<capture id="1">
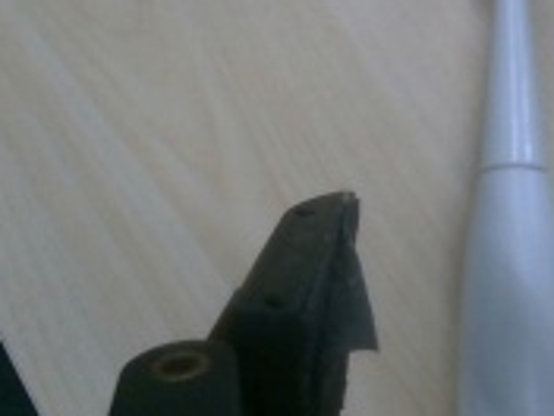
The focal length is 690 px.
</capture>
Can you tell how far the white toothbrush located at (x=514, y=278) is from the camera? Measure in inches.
6.0
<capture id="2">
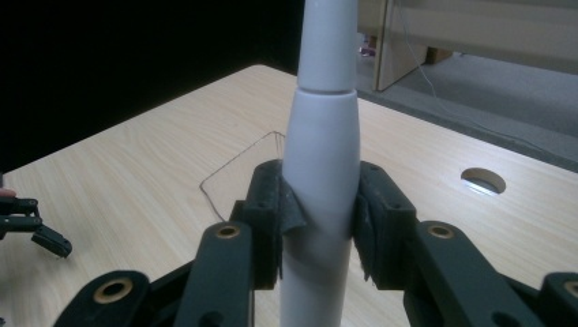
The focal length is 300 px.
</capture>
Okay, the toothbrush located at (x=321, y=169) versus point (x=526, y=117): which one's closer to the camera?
toothbrush located at (x=321, y=169)
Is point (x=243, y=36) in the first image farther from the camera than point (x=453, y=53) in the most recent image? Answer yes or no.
No.
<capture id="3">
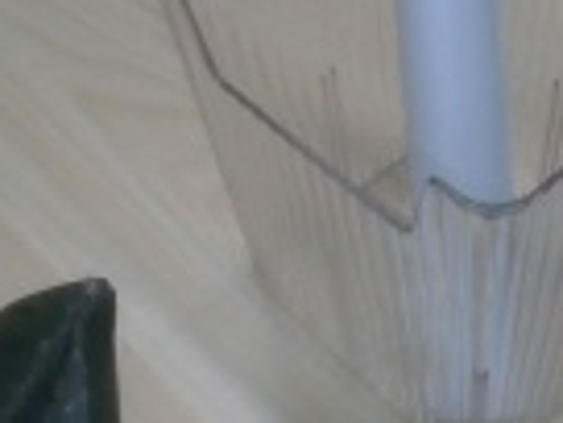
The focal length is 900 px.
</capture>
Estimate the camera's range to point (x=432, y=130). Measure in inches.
8.3
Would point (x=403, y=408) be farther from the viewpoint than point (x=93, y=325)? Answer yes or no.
Yes.
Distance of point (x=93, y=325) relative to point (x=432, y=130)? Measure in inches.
5.3
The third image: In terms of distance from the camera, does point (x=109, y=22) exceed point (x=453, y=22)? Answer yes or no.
Yes.
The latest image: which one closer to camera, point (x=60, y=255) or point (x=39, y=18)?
point (x=60, y=255)
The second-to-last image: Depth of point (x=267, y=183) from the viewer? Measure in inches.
3.4
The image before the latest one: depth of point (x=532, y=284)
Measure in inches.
10.7
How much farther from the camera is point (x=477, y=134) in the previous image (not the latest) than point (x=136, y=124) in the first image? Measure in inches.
49.5
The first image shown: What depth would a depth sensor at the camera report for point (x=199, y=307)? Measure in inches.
7.0
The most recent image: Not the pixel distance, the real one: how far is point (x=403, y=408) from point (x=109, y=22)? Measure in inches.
8.6
